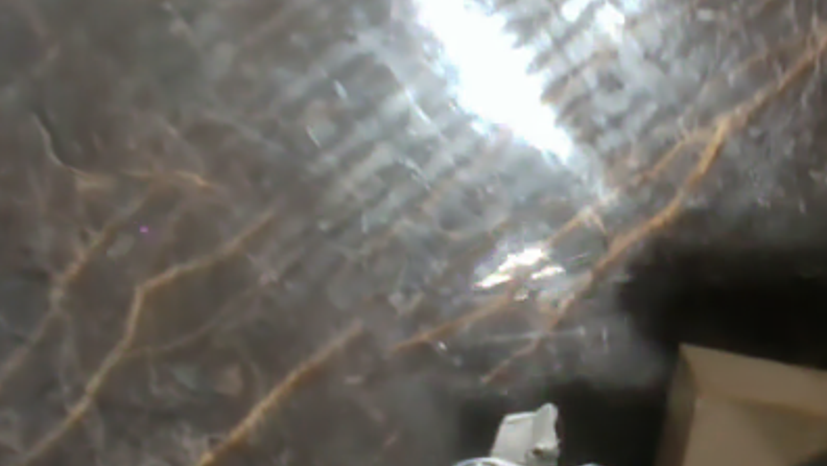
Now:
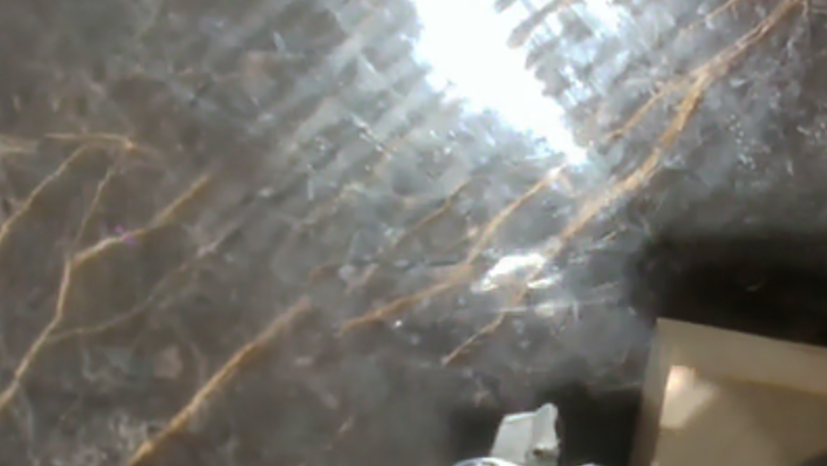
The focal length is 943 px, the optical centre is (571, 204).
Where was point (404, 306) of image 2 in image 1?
[447, 330]
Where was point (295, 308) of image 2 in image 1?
[348, 332]
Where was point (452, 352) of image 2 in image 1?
[490, 372]
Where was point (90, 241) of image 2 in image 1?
[161, 268]
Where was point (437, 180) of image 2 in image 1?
[480, 217]
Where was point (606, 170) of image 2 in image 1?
[634, 209]
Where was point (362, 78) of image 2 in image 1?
[414, 124]
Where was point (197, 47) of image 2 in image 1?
[265, 94]
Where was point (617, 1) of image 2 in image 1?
[647, 58]
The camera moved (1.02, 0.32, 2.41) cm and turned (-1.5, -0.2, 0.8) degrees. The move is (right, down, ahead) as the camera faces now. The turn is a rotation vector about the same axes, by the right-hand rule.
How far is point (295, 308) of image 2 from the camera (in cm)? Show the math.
Match in image 1: (348, 332)
Lens distortion: small
With the camera's turn undone = (348, 332) rotated by (1.5, 0.2, -0.8) degrees = (354, 310)
Shift in x = 354 - 295 = 59 px
Pixels from centre = 354 - 571 = -217 px
Depth = (focal length * move right - pixels from centre * move ahead) / shift = (943 * 1.02 - (-217) * 2.41) / 59 = (961.86 - (-522.97)) / 59 = 1484.83 / 59 = 25.2 cm
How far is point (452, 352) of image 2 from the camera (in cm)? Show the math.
Match in image 1: (490, 372)
Lens distortion: small
With the camera's turn undone = (490, 372) rotated by (1.5, 0.2, -0.8) degrees = (496, 348)
Shift in x = 496 - 452 = 44 px
Pixels from centre = 496 - 571 = -75 px
Depth = (focal length * move right - pixels from centre * move ahead) / shift = (943 * 1.02 - (-75) * 2.41) / 44 = (961.86 - (-180.75)) / 44 = 1142.61 / 44 = 26.0 cm
